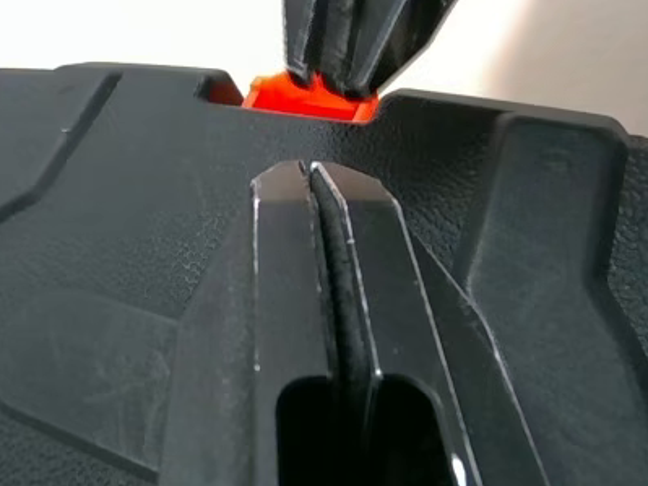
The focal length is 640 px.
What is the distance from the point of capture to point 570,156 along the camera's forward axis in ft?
0.37

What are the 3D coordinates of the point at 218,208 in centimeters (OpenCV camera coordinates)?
(-2.0, -0.7, 12.2)

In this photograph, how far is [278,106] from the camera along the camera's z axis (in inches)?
5.86

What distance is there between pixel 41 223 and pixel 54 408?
1.77 inches

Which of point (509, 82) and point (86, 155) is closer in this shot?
point (86, 155)

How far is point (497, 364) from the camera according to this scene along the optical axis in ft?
0.21

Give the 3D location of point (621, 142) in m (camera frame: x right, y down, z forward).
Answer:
(0.052, -0.018, 0.115)

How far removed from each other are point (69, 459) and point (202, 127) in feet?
0.24

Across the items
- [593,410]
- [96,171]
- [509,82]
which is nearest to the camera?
[593,410]

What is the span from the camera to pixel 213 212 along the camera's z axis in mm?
122

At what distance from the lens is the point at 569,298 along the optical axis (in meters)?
0.10

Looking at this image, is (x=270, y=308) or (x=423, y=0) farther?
(x=423, y=0)

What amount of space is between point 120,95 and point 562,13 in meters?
0.16

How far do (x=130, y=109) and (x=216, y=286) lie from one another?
0.310 ft

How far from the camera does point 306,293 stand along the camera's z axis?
0.06m

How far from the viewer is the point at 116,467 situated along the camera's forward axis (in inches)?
3.75

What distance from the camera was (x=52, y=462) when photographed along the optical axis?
3.82 inches

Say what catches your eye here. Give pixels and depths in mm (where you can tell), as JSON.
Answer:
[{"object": "lid", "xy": [49, 243], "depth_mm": 126}, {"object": "orange latch", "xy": [307, 98]}]
